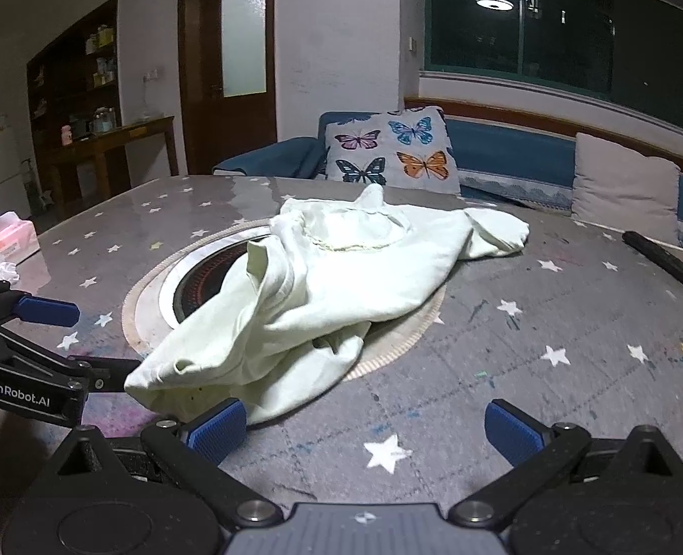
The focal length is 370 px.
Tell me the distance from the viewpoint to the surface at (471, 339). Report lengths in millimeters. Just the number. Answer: 265
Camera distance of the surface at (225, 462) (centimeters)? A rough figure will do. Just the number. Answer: 18
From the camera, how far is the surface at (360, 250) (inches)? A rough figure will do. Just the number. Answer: 15
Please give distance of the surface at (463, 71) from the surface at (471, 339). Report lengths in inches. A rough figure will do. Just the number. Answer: 103
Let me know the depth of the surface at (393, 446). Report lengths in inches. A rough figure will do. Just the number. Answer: 7
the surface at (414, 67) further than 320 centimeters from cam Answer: No.
